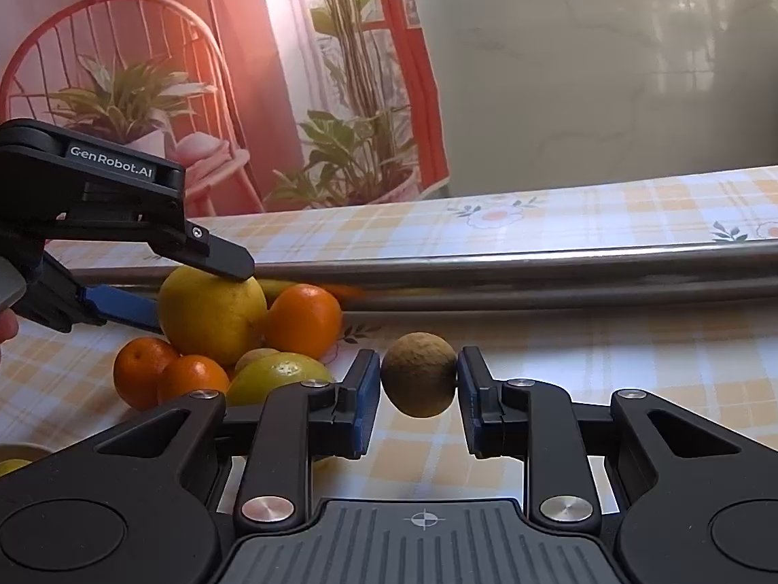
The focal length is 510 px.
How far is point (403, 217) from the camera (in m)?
0.380
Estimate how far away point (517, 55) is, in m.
1.193
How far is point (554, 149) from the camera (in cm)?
128.2
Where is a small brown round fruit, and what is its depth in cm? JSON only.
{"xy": [420, 362], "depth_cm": 13.1}
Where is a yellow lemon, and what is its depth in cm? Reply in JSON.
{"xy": [213, 317], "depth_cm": 22.6}
